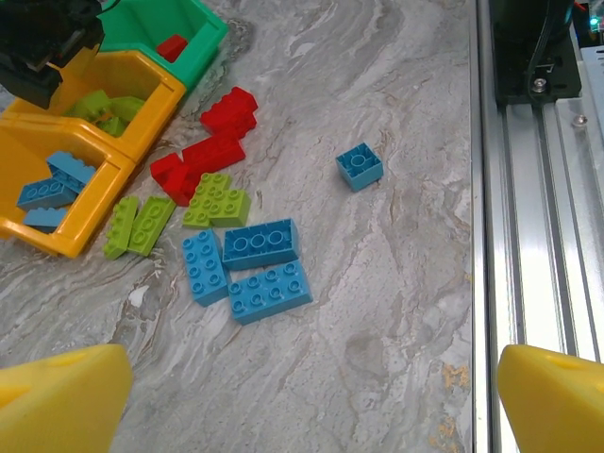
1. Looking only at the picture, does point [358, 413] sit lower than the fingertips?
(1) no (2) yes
(2)
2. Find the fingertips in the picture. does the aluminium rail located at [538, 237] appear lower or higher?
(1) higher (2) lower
(1)
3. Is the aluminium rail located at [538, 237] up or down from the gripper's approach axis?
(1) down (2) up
(1)
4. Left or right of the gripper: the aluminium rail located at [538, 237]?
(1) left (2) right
(2)
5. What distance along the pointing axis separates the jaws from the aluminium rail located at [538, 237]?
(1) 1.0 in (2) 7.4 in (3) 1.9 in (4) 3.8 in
(2)
